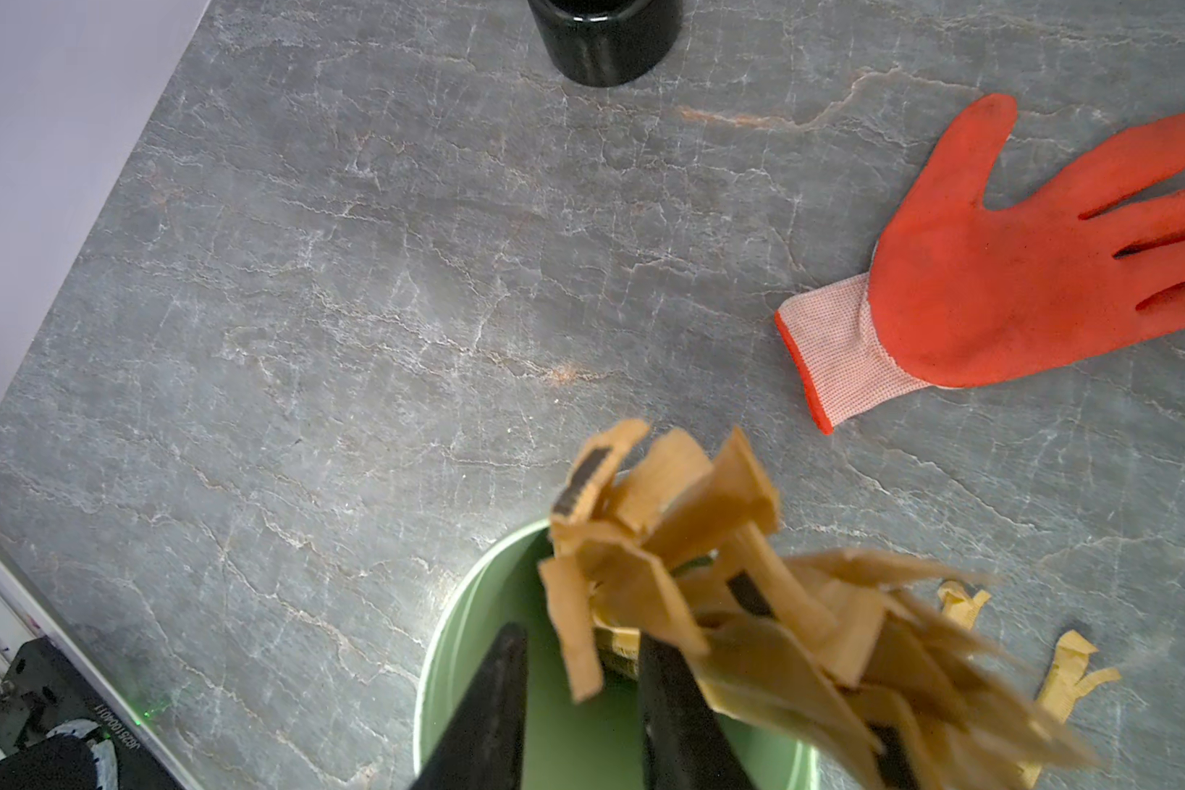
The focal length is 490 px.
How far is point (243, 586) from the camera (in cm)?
33.3
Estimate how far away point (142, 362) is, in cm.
37.6
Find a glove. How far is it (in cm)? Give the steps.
Position in the image: (991, 296)
Edge pixels: (981, 99), (1059, 366)
Size in pixels = √((1059 − 981)² + (366 − 99)²) = 278 px
Physical size ≈ 13.3 cm
Distance = focal length × physical size / size in pixels = 490 × 13.3 / 278 = 23.4 cm
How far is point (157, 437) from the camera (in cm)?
36.4
